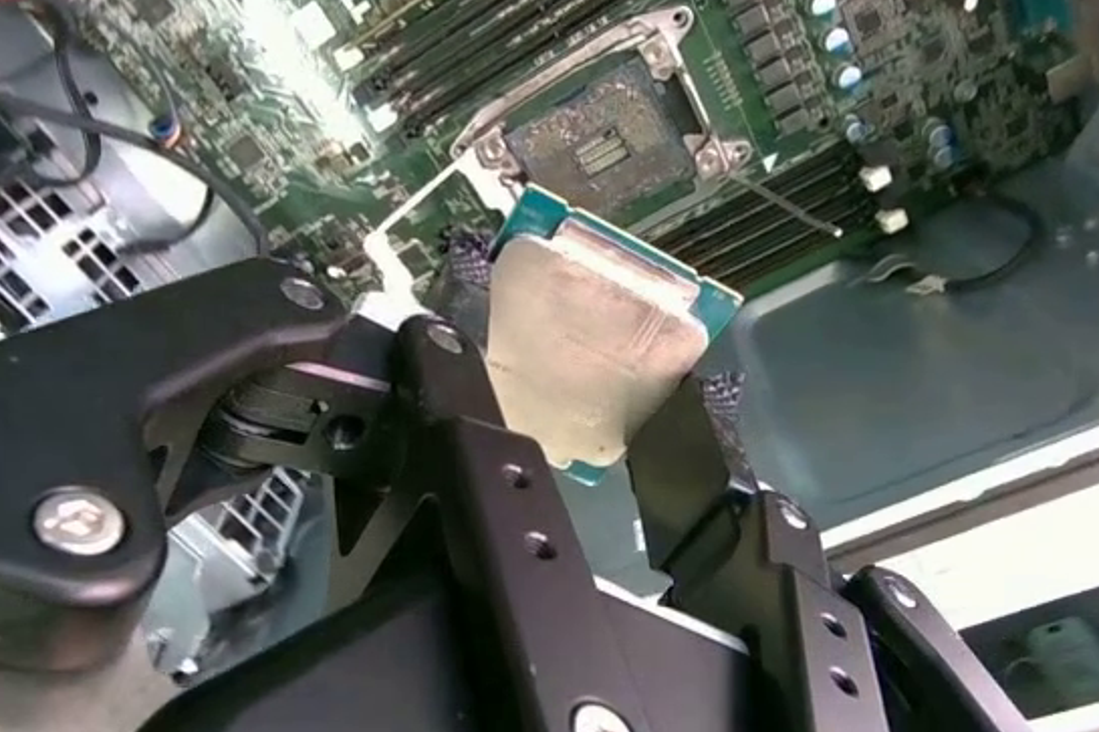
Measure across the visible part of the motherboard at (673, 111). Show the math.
True size ≈ 34.2 cm
Edges: (180, 111), (1073, 111)
Apparent size = 1073 − 180 = 893 px
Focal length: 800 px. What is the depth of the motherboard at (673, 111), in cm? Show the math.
Distance from the camera = focal length × true size ÷ apparent size = 800 × 34.2 ÷ 893 = 30.6 cm
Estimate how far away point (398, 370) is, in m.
0.108
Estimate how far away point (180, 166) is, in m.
0.312
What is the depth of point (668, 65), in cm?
29.0
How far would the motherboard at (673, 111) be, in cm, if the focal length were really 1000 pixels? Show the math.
Distance from the camera = focal length × true size ÷ apparent size = 1000 × 34.2 ÷ 893 = 38.3 cm
